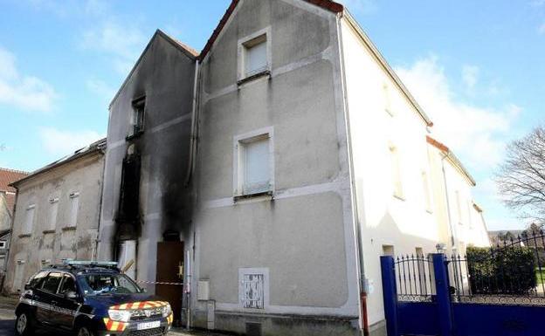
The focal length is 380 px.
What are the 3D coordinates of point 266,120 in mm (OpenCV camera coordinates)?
(-163, -1354, 10930)

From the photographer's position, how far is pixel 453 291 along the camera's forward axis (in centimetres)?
861

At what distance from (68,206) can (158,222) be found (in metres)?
7.45

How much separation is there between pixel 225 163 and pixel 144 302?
4687 millimetres

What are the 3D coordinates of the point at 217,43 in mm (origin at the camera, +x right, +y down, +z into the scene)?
(-1867, -4271, 13016)

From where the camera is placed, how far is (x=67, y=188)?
18.3 meters

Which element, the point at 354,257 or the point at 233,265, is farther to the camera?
the point at 233,265

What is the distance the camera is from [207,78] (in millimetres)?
13008

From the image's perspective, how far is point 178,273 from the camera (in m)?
12.0

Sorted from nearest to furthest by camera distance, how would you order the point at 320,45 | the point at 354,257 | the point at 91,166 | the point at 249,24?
1. the point at 354,257
2. the point at 320,45
3. the point at 249,24
4. the point at 91,166

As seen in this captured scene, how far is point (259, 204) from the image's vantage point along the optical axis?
412 inches

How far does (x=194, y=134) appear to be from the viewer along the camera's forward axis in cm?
1267

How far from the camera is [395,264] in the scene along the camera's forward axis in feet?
31.9

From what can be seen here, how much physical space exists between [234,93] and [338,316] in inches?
282

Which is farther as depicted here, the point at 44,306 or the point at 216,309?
the point at 216,309

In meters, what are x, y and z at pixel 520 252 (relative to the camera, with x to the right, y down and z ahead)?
(10.22, 3.48, 15.65)

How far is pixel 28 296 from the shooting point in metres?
9.73

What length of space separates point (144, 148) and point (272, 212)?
6.95 meters

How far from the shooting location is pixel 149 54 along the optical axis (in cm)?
1571

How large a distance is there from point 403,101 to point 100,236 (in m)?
13.0

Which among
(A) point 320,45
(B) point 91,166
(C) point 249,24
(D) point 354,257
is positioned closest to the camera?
(D) point 354,257

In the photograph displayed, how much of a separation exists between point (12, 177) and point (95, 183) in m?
26.8

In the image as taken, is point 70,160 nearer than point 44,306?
No
